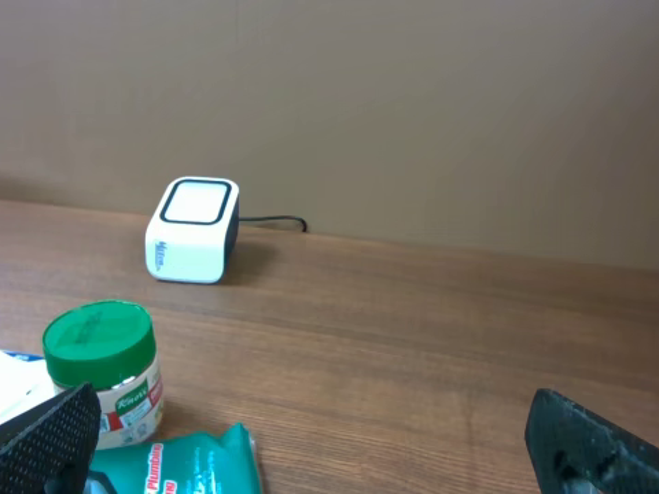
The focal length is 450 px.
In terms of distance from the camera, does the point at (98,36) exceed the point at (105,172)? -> nope
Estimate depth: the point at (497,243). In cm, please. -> 61.5 centimeters
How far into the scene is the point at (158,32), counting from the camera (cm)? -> 55.7 centimeters
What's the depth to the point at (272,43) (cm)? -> 54.4 centimeters
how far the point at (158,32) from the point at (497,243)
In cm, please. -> 52.5 centimeters
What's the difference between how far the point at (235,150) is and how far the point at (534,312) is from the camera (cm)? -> 12.3 centimeters
